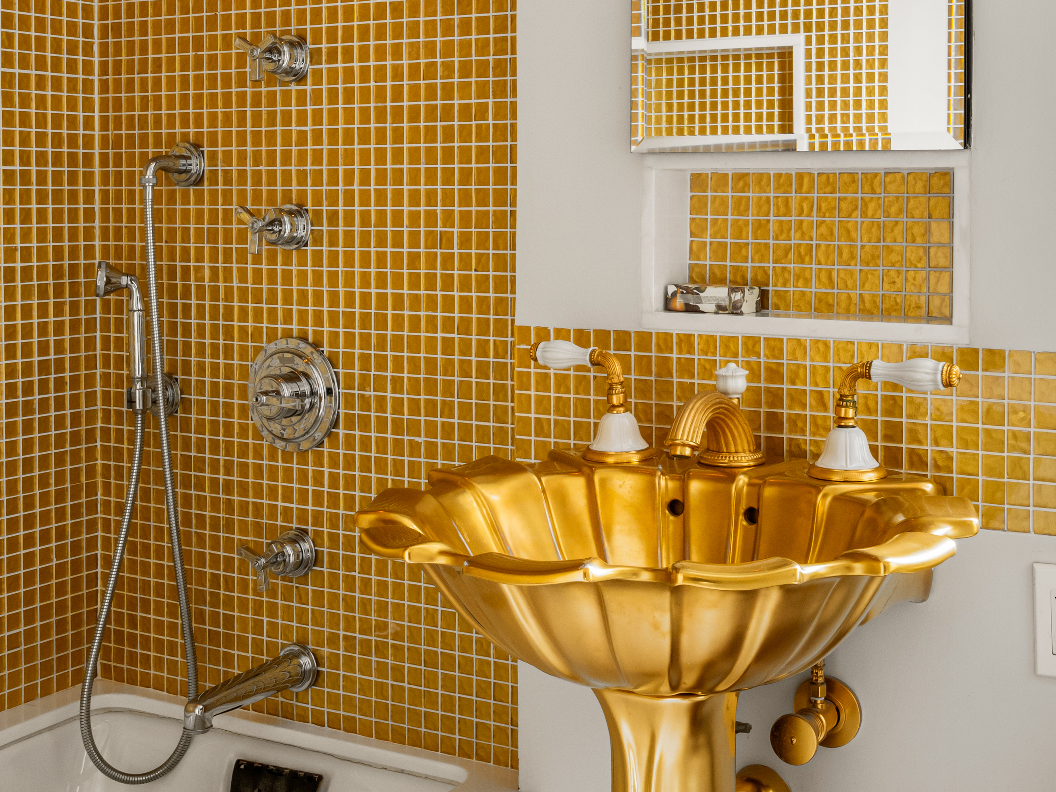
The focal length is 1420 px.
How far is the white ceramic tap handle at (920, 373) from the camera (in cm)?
137.3
